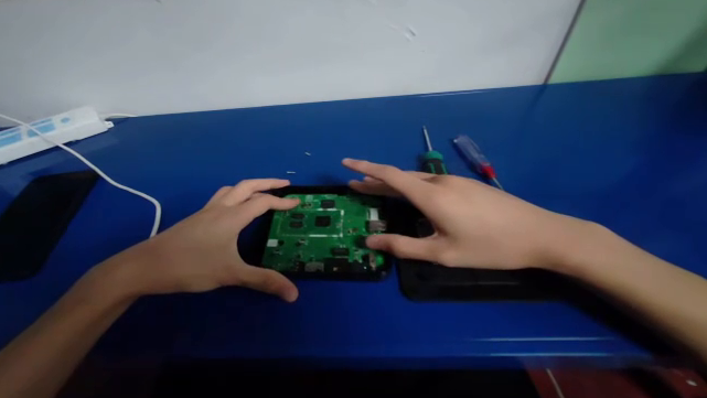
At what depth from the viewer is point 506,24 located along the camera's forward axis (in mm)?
414

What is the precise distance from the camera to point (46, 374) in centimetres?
21.2

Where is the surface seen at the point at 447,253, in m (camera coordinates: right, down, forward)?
(0.061, 0.045, 0.262)

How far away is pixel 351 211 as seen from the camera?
0.334m

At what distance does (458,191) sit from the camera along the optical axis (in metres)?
0.259

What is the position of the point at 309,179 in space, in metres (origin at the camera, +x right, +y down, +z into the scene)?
(-0.047, -0.028, 0.366)

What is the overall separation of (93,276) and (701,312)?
350mm

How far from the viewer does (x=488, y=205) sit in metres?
0.254

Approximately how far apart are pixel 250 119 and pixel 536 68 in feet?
1.409

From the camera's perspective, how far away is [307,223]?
1.072 ft

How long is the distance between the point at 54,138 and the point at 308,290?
1.551 ft

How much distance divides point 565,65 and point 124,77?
63.8 centimetres

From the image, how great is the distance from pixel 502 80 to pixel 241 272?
491mm

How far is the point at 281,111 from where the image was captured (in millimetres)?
509

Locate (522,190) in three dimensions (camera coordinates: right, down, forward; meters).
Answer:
(0.352, -0.034, 0.794)

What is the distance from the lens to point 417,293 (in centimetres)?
29.4

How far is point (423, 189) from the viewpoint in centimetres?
25.9
